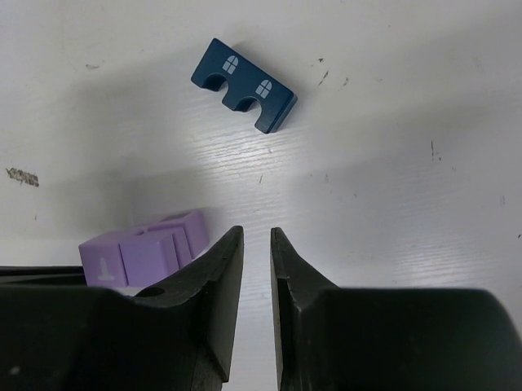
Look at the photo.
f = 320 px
If the purple block at 100,254 got shoved toward the dark blue block at 250,85, would it move to the right from the camera's view?
Answer:
yes
Would a rule saying the gripper must be to the right of the plain light purple cube at 191,220, in the camera's view, be satisfied?
Answer:
yes
For a person facing the camera, which one is on their right, the dark blue block at 250,85 or the purple block at 100,254?
Answer:
the purple block
Sweeping right in the camera image, does the gripper travel away from or toward the plain light purple cube at 191,220?
Answer:
away from
